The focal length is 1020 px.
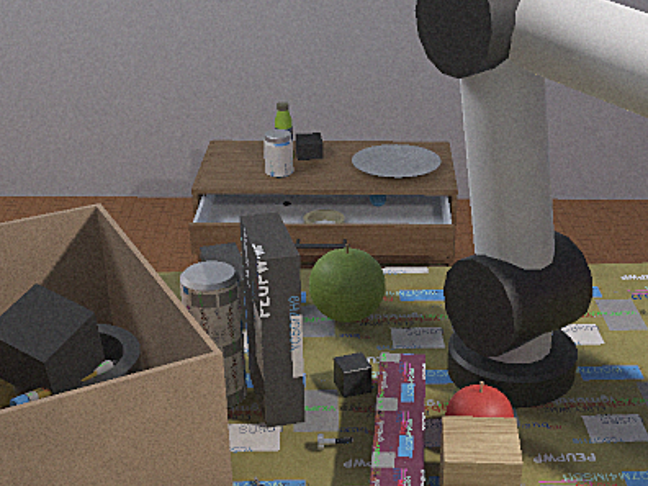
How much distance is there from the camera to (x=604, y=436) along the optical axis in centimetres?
90.6

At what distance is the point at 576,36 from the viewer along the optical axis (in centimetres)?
80.7

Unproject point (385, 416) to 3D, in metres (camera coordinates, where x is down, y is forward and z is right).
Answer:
(0.149, 0.871, 0.053)

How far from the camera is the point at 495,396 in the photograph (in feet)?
2.861

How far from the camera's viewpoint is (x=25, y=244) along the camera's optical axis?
0.943m

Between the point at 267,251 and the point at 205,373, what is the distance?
0.168 m

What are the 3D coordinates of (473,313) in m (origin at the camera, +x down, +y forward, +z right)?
(0.065, 0.940, 0.139)

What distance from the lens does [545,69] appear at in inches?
33.06

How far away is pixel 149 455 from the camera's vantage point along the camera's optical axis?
0.730m

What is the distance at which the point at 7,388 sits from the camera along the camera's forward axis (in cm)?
83.9

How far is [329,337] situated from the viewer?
3.504 ft
